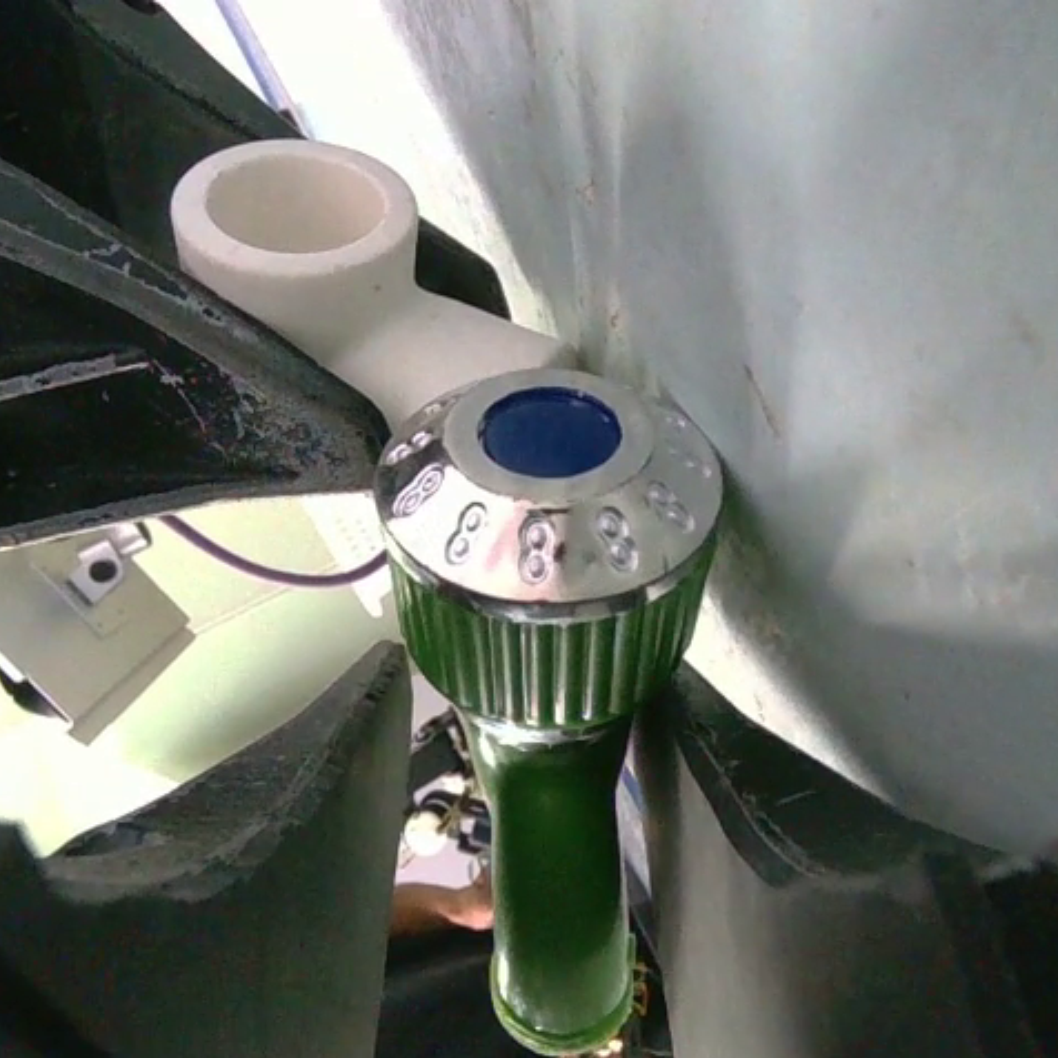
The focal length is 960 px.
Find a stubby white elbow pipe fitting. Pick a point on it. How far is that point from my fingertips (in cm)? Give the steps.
Where the fingertips would meet: pixel (516, 650), depth ≈ 14.9 cm
Stubby white elbow pipe fitting: pixel (294, 212), depth ≈ 13.9 cm
Ahead = object depth − fingertip depth = 13.9 − 14.9 = -1.0 cm
Right of the fingertips ≈ -3.2 cm
Down from the fingertips ≈ -6.5 cm
Total distance = √(ahead² + right² + down²) = √((-1.0)² + (-3.2)² + (-6.5)²) = 7.3 cm
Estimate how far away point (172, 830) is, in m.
0.076
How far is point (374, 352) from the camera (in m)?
0.130
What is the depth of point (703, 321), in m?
0.092
